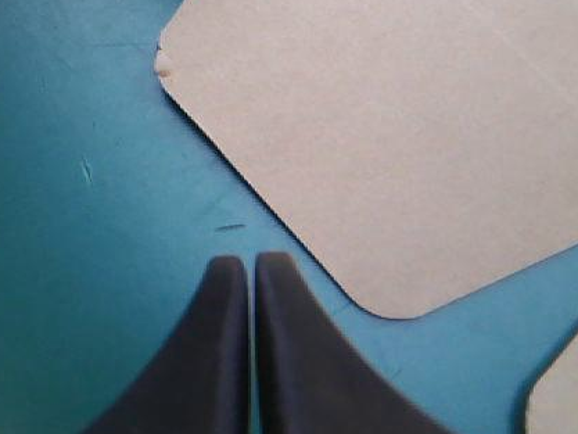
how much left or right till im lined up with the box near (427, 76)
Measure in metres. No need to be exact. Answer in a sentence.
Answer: My estimate is 0.06 m right.
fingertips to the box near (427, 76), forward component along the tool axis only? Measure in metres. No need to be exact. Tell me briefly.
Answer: 0.12 m forward.
